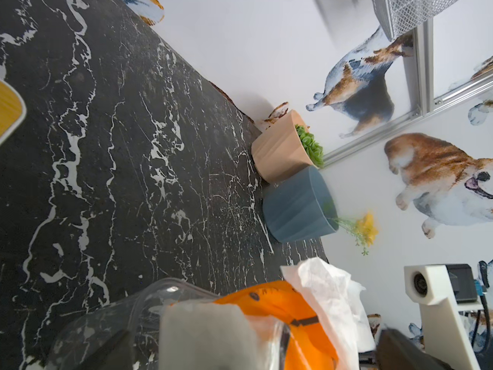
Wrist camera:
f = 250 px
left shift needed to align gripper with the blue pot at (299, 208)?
No.

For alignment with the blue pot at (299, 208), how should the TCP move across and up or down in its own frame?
0.073 meters to the right / 0.139 meters down.

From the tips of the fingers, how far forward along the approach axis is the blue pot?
~0.352 meters.

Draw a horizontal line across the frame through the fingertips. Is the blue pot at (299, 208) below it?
No.

